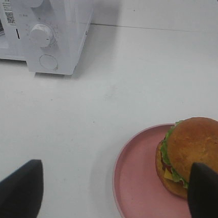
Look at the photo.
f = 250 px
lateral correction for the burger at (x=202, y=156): 10.4 centimeters to the right
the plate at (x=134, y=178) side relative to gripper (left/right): right
